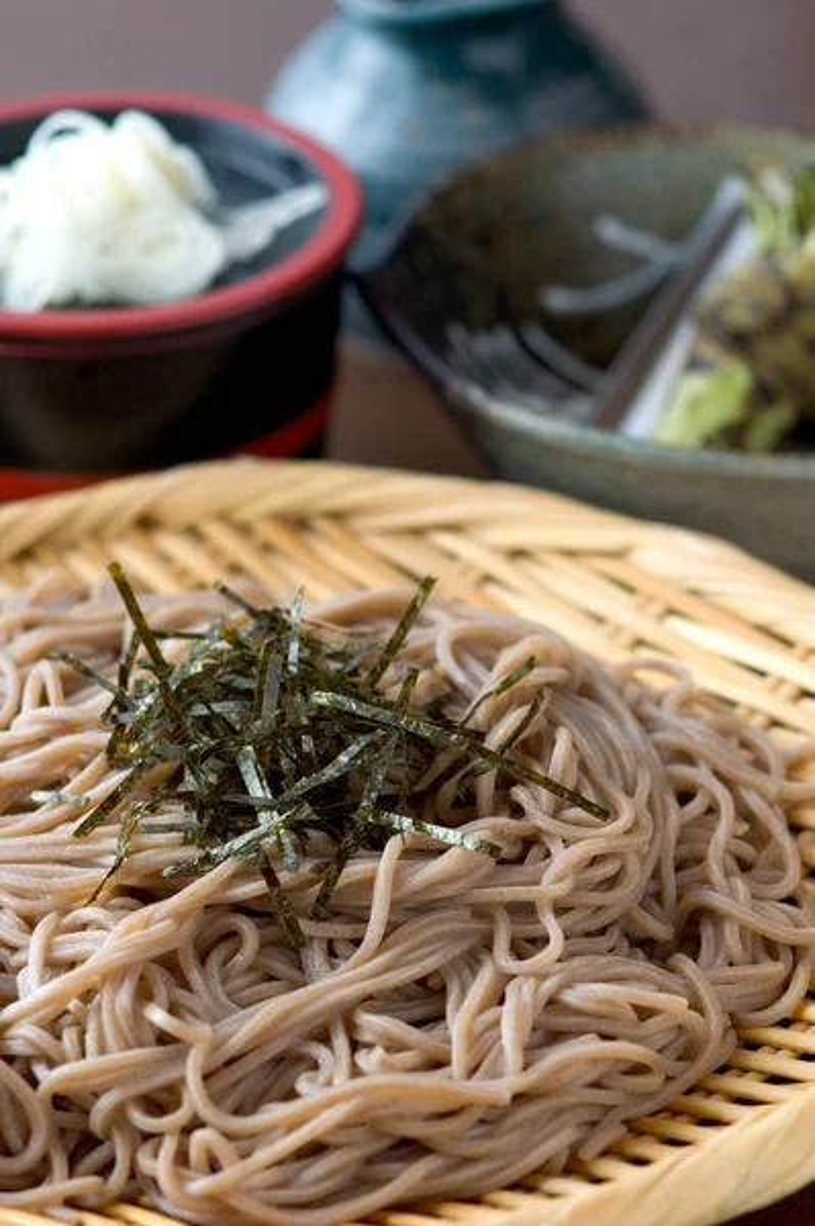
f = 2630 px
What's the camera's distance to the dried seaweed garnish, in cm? 43.8
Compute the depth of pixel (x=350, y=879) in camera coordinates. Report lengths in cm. 43.1
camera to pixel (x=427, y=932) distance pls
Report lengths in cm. 43.0
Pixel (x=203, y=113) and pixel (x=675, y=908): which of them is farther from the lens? pixel (x=203, y=113)
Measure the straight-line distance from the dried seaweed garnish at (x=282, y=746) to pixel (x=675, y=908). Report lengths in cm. 7.4
